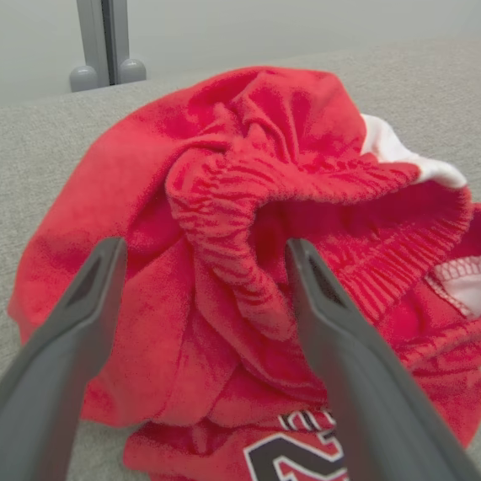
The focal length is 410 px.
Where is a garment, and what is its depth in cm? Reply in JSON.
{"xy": [247, 163], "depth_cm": 10.8}
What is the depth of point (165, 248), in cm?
11.4
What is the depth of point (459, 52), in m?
0.419
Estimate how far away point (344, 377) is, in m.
0.069
